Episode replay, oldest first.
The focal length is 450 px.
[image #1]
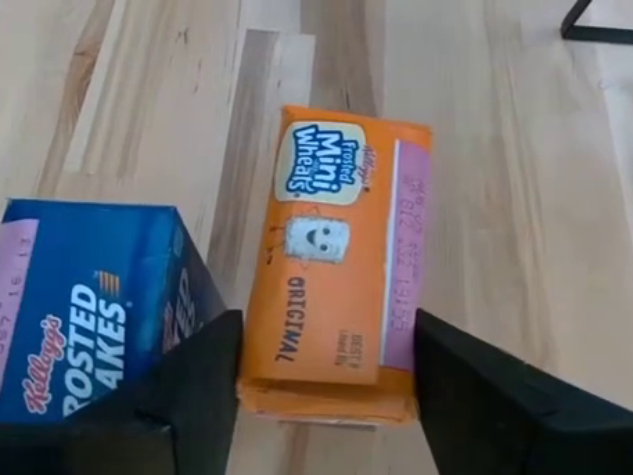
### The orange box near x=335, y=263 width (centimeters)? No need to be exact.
A gripper closing on the orange box near x=335, y=263 needs an opening of about 4 cm.

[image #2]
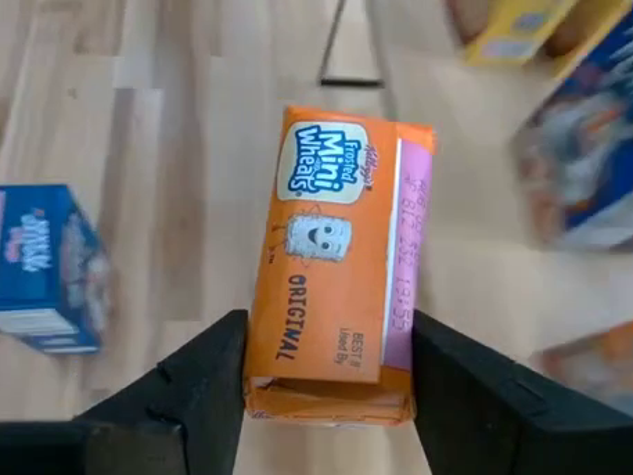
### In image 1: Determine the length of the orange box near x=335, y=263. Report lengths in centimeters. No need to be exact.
Taking its longest dimension, the orange box near x=335, y=263 measures about 7 cm.

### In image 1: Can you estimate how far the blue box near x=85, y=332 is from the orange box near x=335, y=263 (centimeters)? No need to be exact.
As the crow flies, the orange box near x=335, y=263 to the blue box near x=85, y=332 is 5 cm.

